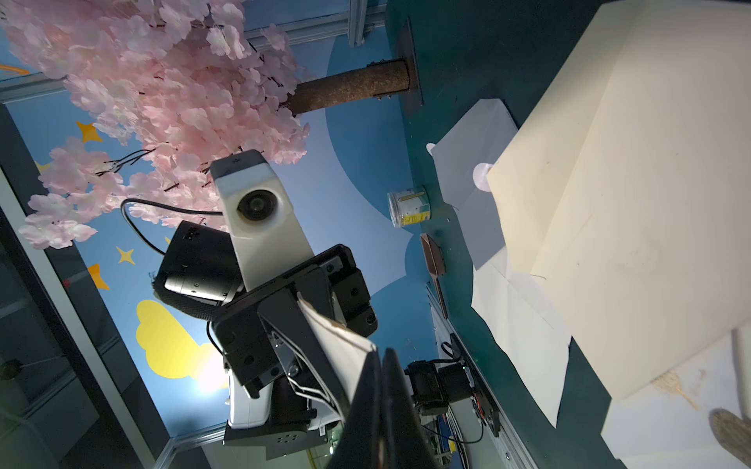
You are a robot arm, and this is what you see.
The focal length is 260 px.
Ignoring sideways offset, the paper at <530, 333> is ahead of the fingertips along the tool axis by 15.4 centimeters.
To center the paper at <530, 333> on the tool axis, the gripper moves 17.5 centimeters right and 15.5 centimeters down.
